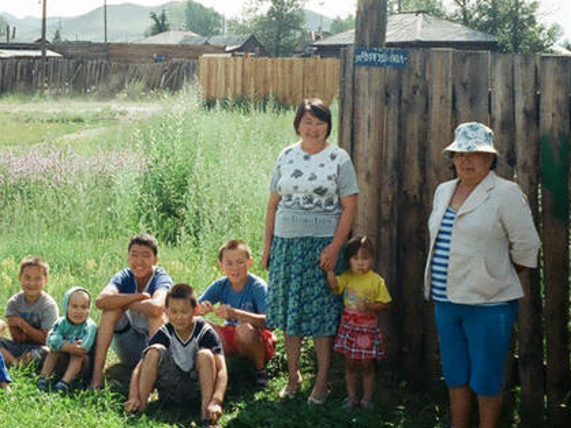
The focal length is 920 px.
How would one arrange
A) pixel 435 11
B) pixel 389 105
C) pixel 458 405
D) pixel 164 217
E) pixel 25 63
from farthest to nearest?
1. pixel 435 11
2. pixel 25 63
3. pixel 164 217
4. pixel 389 105
5. pixel 458 405

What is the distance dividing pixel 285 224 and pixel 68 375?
159 centimetres

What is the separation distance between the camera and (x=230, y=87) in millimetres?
24380

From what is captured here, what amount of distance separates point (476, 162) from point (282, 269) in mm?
1439

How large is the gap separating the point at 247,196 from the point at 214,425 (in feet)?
14.0

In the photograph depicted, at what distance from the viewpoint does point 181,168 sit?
32.5ft

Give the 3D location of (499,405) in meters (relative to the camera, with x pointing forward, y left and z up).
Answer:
(4.79, -1.04, -0.94)

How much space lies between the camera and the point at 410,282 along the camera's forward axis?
5.77 meters

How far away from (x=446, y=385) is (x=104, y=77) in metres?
34.8

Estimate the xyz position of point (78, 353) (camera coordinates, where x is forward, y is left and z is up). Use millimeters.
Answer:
(5588, 1266, -858)

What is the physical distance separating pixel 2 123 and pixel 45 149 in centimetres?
1180

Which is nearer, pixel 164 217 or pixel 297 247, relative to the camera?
pixel 297 247

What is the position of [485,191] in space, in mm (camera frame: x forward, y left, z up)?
(4681, -968, 115)

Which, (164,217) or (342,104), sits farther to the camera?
(164,217)

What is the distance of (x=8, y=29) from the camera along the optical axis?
71882mm

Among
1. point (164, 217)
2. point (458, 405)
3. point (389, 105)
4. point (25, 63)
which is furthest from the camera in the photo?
point (25, 63)

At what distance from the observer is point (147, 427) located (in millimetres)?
4861

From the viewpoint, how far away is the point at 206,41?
76828 mm

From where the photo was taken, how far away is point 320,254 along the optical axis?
5.47m

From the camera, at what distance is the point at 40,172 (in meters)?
10.5

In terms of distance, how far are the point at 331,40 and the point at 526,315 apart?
43473 millimetres

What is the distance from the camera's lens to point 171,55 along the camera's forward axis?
63633mm

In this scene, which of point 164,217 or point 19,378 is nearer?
point 19,378
